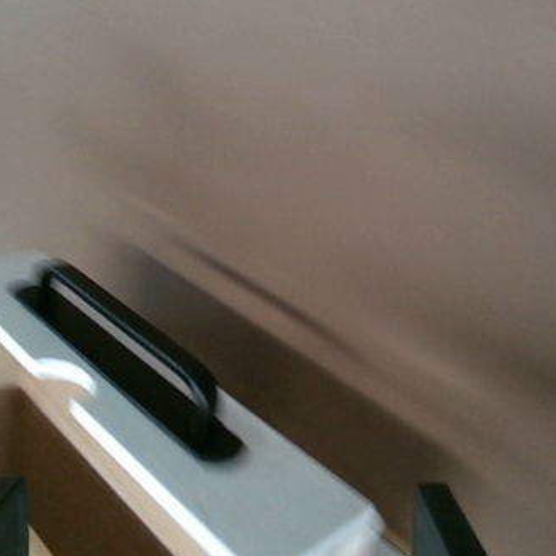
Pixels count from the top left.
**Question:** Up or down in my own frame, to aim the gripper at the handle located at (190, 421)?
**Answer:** In the end effector's frame, pointing straight at the handle located at (190, 421) requires the gripper to move down.

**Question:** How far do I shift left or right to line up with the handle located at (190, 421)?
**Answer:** The left/right gap between the gripper fingers and the handle located at (190, 421) measures 2.7cm left.

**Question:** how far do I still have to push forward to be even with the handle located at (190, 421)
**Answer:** The along-axis distance from the fingertips to the handle located at (190, 421) works out to 16.9cm.

